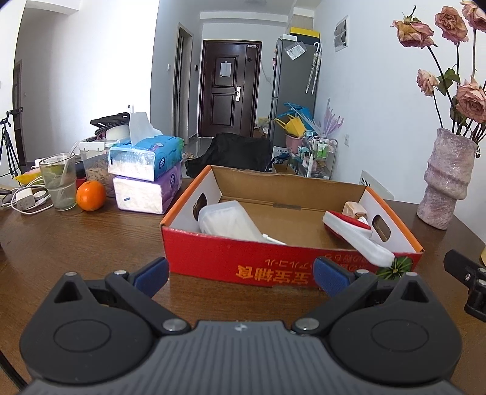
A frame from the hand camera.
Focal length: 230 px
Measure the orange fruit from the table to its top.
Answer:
~5.1 cm
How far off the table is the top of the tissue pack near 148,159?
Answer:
~11.8 cm
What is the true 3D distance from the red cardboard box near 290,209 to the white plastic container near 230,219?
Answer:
~18.1 cm
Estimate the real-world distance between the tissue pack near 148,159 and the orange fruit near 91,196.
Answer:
~13.7 cm
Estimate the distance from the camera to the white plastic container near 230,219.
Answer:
~29.4 cm
